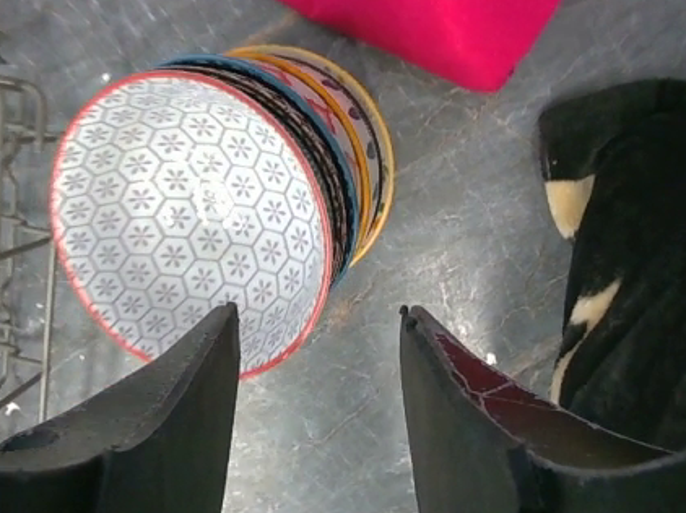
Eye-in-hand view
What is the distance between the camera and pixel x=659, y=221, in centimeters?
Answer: ~29.2 cm
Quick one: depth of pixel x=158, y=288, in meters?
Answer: ~0.249 m
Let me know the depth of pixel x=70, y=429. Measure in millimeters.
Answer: ~78 mm
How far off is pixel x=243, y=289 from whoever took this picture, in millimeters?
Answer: ~236 mm
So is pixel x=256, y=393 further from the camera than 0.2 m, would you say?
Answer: Yep
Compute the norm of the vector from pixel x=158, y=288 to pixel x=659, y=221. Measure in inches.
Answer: ~8.8 in
